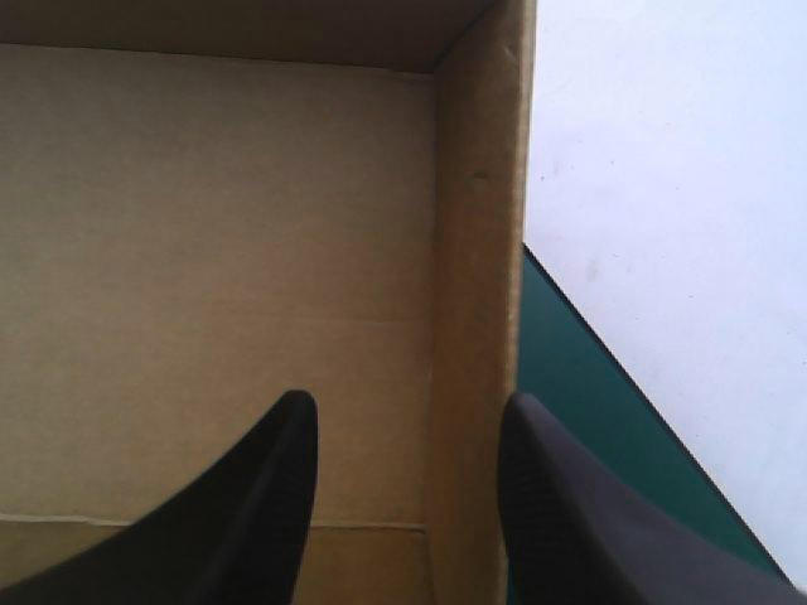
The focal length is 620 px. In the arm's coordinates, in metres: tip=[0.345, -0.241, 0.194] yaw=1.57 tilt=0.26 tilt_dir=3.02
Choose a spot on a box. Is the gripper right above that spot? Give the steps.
Box: at (261, 198)
Spot straight below the gripper: (395, 325)
Offset right in the image ≈ -0.050 m
Offset up in the image ≈ 0.047 m
Image right, in the arm's axes = (cos(yaw), sin(yaw)) = (cos(1.57), sin(1.57)) = (0.001, 1.000)
Image up, in the arm's axes = (-sin(yaw), cos(yaw)) = (-1.000, 0.001)
Move = offset right * image right + offset up * image up = -0.050 * (0.001, 1.000) + 0.047 * (-1.000, 0.001) = (-0.047, -0.050) m
New position = tip + move = (0.345, -0.241) + (-0.047, -0.050) = (0.298, -0.291) m
Distance to move = sqrt((-0.047)^2 + (-0.050)^2) = 0.069 m
Lined up (within 0.02 m)? 0.069 >= 0.02, so no
